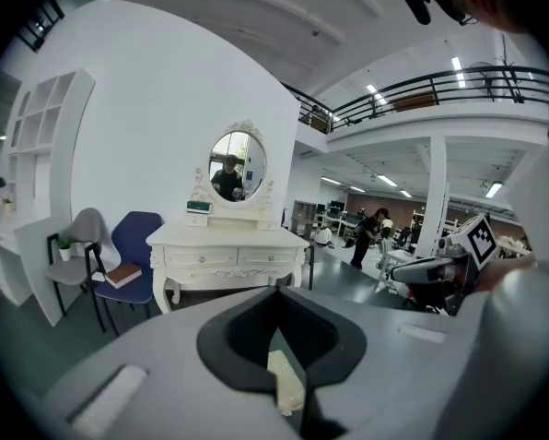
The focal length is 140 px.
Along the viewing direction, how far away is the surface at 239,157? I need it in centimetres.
102 cm

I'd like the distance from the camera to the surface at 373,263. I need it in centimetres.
311 cm

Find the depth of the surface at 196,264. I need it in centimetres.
66 cm

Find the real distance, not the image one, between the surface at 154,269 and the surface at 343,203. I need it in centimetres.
620 cm

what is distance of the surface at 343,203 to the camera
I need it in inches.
219 in

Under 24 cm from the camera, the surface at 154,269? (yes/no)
no

